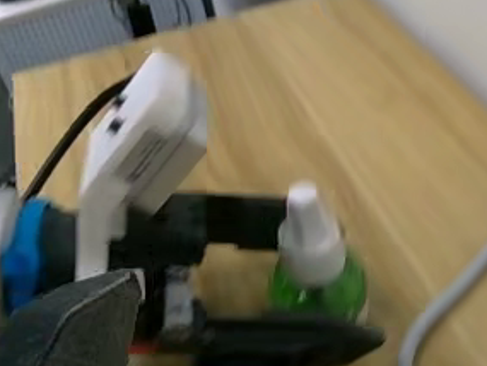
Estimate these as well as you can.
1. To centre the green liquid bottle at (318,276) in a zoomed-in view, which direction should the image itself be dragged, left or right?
left
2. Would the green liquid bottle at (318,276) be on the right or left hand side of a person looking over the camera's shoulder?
right
